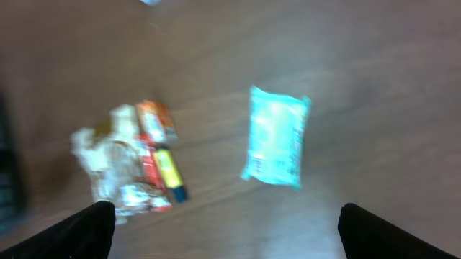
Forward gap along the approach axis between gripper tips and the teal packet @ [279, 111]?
208 mm from the fingertips.

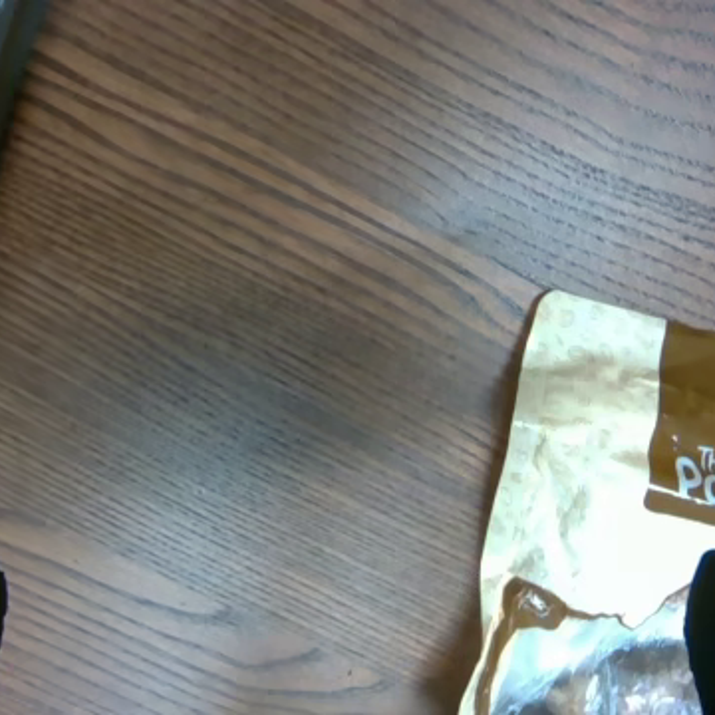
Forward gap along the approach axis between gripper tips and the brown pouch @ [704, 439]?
103 mm from the fingertips.

